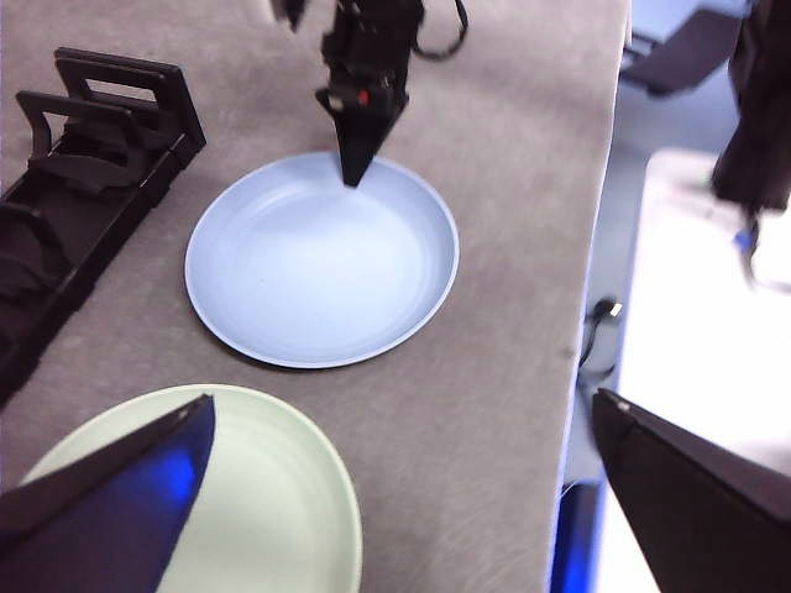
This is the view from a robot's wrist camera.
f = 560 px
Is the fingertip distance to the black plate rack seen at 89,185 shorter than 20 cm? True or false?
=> false
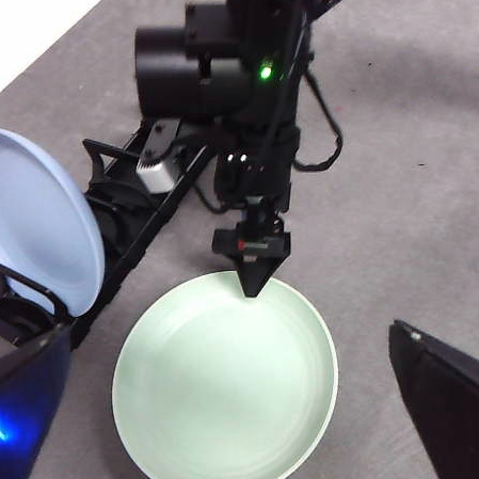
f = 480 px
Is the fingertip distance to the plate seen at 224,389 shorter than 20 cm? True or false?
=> false
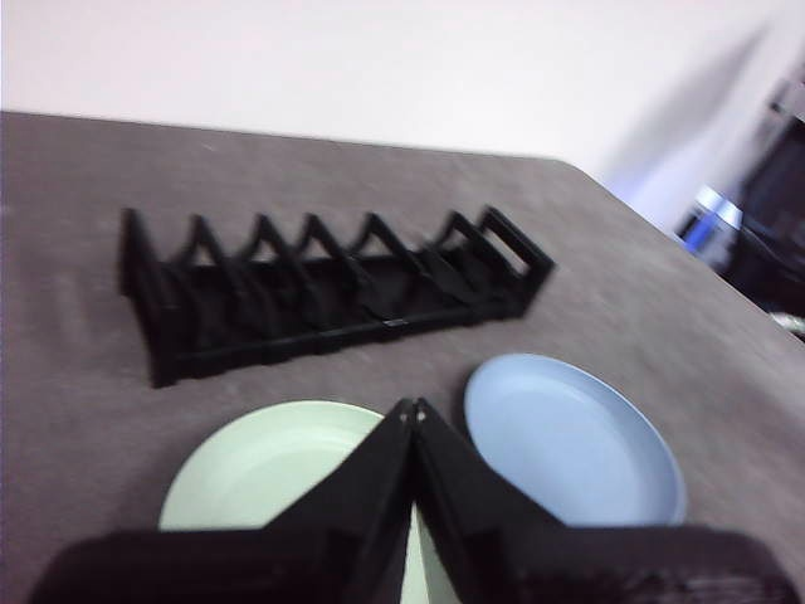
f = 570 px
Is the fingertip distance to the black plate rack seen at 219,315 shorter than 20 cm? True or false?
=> false
